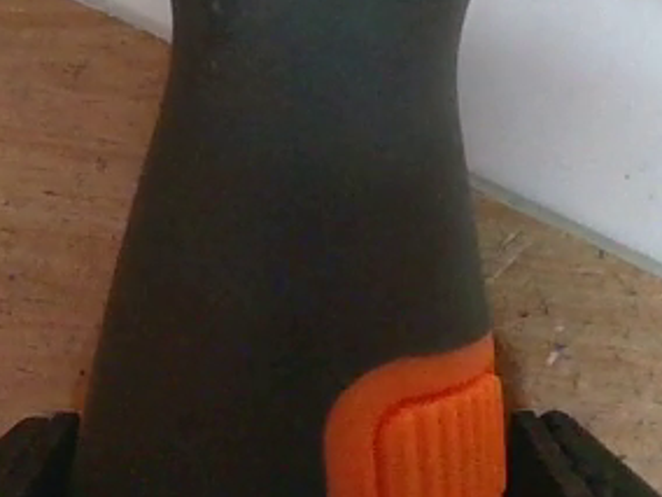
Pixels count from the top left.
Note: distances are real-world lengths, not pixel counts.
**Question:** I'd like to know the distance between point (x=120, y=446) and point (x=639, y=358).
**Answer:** 0.059 metres

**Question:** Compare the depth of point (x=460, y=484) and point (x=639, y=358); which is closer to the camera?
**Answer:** Point (x=460, y=484)

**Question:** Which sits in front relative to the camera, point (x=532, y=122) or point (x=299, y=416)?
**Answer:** Point (x=299, y=416)

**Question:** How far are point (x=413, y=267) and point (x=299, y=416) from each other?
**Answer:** 0.013 metres

